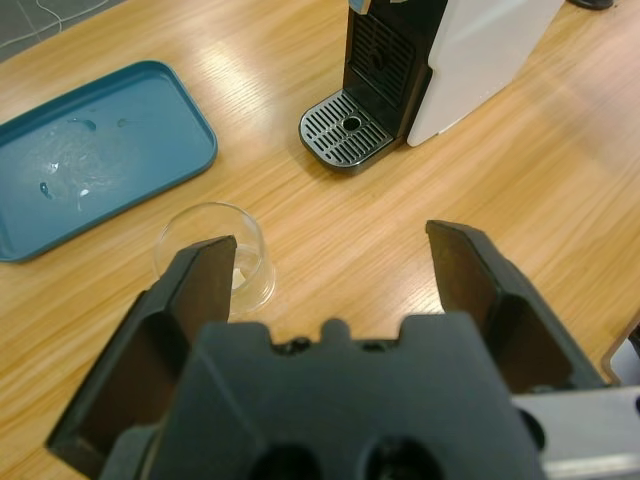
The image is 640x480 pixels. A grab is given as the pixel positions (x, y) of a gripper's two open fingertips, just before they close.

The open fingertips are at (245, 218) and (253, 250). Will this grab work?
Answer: No

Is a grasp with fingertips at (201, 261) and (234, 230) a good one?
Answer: No

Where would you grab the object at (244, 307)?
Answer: [[172, 288], [258, 207]]

